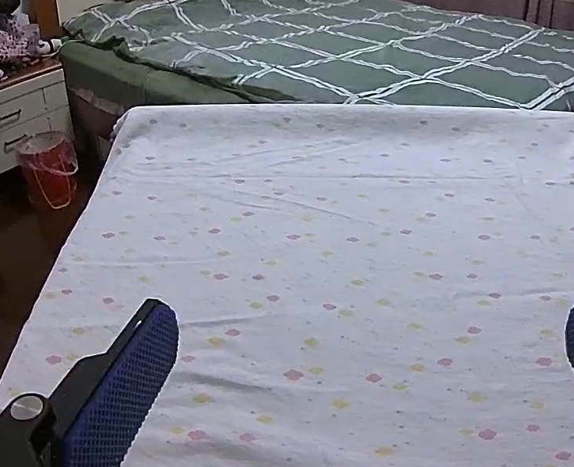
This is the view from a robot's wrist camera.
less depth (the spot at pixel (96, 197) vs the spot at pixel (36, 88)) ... the spot at pixel (96, 197)
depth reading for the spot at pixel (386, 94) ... 122.1 centimeters
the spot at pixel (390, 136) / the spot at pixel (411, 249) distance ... 21.4 centimeters
